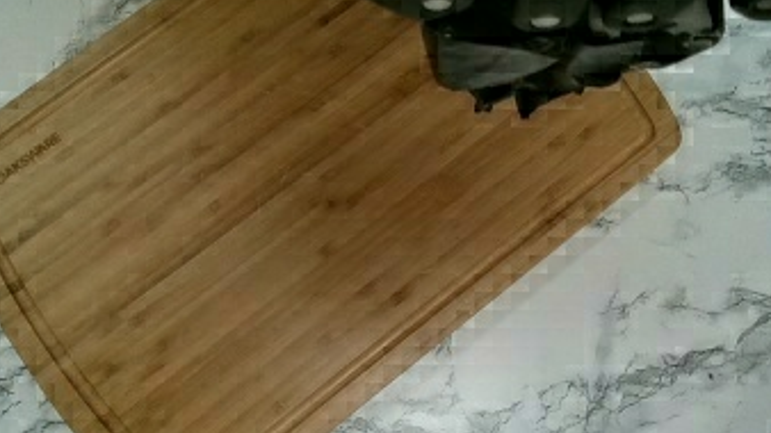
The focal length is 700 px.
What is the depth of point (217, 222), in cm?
44.2
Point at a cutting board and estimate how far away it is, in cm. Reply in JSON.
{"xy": [288, 226], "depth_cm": 44.1}
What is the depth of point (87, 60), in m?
0.47
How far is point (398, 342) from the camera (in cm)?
42.9
